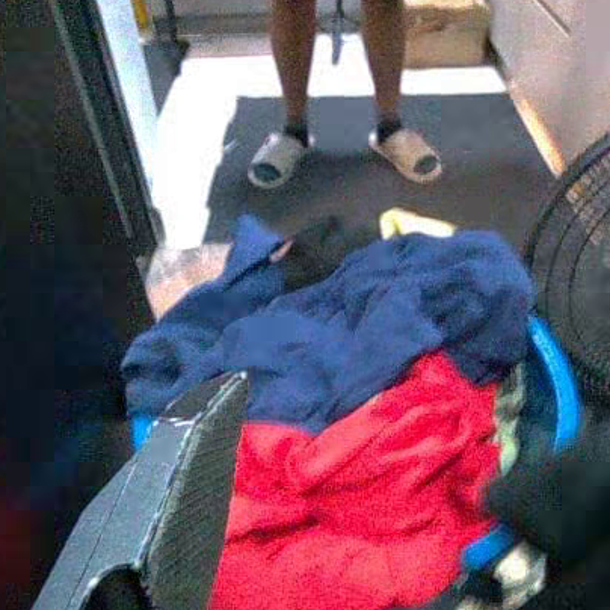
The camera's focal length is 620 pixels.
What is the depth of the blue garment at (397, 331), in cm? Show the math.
Real size ≈ 25.8 cm
Edges: (163, 319), (526, 339)
Size in pixels = √((526 − 163)² + (339 − 319)²) = 364 px
Distance from the camera = focal length × real size / size in pixels = 620 × 25.8 / 364 = 43.9 cm
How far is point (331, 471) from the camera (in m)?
0.341
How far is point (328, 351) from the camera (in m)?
0.412
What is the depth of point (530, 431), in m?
0.455
